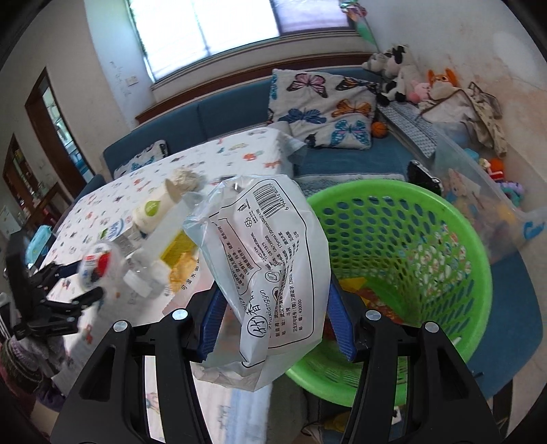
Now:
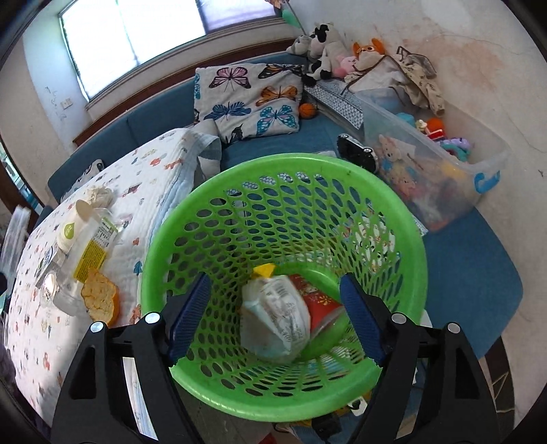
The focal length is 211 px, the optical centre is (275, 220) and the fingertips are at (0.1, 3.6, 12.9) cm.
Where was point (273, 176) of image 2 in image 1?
[379, 197]
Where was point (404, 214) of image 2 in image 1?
[482, 253]
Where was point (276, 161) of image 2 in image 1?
[386, 185]
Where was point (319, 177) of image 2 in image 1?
[417, 207]
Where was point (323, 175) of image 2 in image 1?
[422, 205]
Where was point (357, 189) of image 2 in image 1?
[447, 223]
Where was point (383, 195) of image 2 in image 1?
[468, 233]
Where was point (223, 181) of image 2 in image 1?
[338, 193]
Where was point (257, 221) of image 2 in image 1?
[351, 234]
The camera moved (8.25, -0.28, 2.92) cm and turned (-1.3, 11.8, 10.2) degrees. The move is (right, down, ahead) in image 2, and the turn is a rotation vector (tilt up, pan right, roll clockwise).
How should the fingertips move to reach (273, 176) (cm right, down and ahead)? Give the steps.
Same point in image 1: (379, 197)
Lens distortion: too large to triangulate
Depth ≈ 26.2 cm
Right of the camera = (x - centre x) · depth / focal length = (273 - 275) · 26.2 / 211 = -0.2 cm
Down from the camera = (y - centre y) · depth / focal length = (176 - 220) · 26.2 / 211 = -5.5 cm
From the fingertips = (right, down, depth) - fingertips = (-0.2, -5.5, 26.2) - (0.1, 3.6, 12.9) = (-0.3, -9.1, 13.3) cm
If I closed now, would that point be between the fingertips? no
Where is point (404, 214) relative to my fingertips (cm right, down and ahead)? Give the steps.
Same point in image 1: (482, 253)
Lens distortion: too large to triangulate
Depth ≈ 16.4 cm
Right of the camera ≈ 11.6 cm
Down from the camera ≈ -0.5 cm
From the fingertips = (right, down, depth) - fingertips = (11.6, -0.5, 16.4) - (0.1, 3.6, 12.9) = (11.5, -4.1, 3.5) cm
If I closed now, would that point be between the fingertips? no
